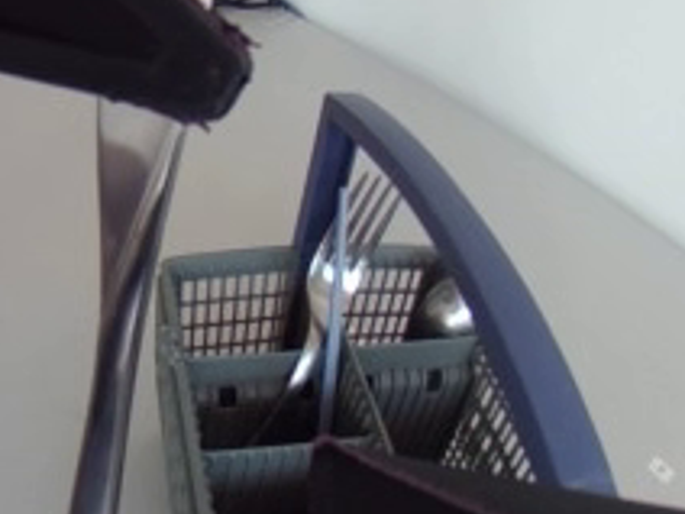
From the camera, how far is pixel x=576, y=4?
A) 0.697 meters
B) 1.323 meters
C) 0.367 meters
A)
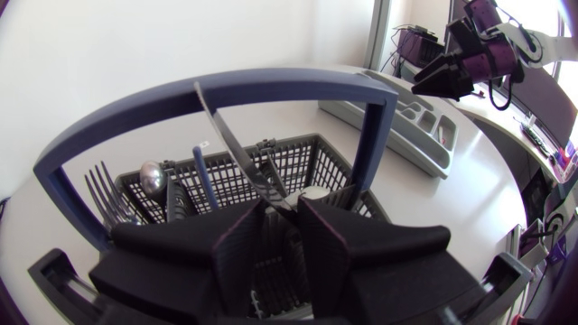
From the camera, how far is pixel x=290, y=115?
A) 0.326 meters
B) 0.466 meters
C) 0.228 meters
B)
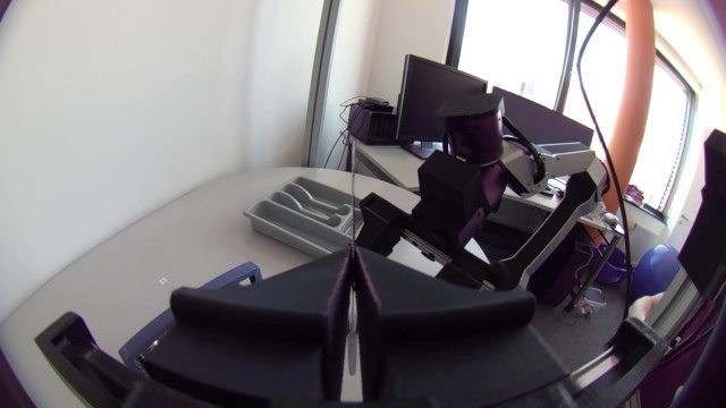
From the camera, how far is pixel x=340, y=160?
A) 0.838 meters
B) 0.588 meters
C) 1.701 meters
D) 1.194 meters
C)
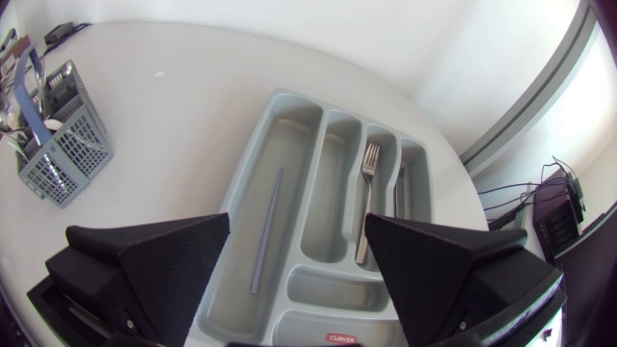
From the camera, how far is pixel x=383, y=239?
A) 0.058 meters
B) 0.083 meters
B)
